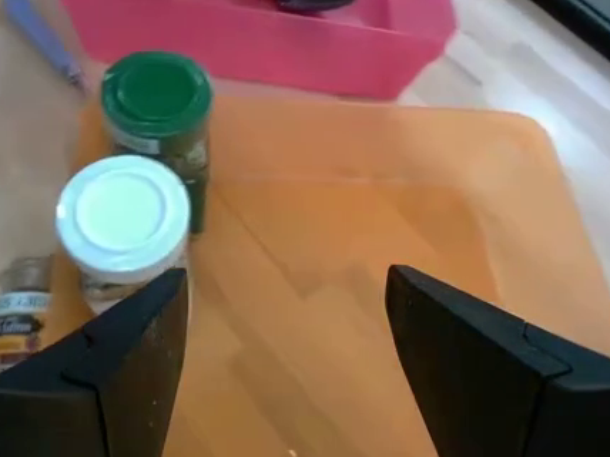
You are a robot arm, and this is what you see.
From the camera's view, which side of the small bottle seen at 13,328 should you push, right or left, to slide it away from the green-lidded jar seen at 156,114?
A) right B) left
Answer:
A) right
For a vector drawn from the small bottle seen at 13,328 to the white-lidded jar seen at 124,225 in image coordinates, does its horizontal component point left or right?
A) right B) left
Answer:
A) right
